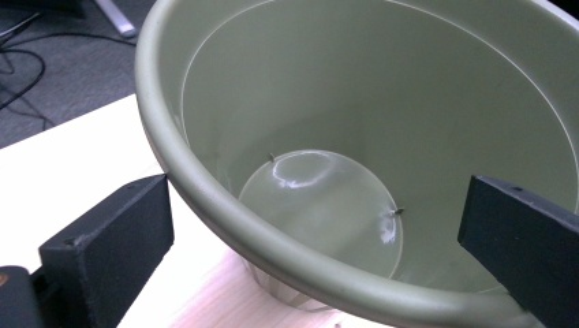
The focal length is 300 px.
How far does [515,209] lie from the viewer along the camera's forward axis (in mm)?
70

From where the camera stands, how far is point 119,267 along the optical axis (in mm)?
62

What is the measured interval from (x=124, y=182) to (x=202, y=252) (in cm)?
11.1

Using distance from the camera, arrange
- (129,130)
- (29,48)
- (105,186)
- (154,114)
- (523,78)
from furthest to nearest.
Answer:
(29,48) > (129,130) > (105,186) > (523,78) > (154,114)

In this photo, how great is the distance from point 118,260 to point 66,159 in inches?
12.28

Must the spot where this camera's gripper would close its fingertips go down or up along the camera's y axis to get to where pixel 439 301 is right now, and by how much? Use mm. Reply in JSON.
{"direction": "down", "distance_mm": 28}

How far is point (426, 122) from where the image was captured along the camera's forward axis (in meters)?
0.20

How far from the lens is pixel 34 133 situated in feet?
3.73

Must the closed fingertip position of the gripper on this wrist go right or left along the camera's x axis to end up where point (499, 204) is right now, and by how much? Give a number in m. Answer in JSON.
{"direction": "right", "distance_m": 0.042}

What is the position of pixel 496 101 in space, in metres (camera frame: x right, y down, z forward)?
(0.129, -0.038, 0.182)

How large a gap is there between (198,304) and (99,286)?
0.21 meters

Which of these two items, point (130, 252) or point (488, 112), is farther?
point (488, 112)

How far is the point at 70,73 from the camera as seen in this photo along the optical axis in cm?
132.4

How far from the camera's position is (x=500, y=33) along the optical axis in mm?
178

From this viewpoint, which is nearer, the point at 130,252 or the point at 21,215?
the point at 130,252

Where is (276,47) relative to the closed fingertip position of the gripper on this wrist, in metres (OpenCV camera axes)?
(-0.018, -0.083, 0.081)

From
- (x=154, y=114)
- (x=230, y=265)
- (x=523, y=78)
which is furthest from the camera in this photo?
(x=230, y=265)

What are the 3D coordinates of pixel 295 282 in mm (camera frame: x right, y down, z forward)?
(2, 31, 76)

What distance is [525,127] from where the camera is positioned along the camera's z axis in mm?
171

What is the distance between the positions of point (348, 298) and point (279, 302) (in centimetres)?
19.5

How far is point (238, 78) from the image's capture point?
18.6 centimetres

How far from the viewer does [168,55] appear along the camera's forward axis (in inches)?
5.15

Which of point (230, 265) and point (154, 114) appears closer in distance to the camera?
point (154, 114)

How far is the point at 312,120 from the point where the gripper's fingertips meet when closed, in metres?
0.12

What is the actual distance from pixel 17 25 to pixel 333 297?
6.719 feet

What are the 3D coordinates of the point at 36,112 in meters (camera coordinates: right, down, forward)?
(-1.020, -0.205, 1.186)

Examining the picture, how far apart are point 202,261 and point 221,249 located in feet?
0.06
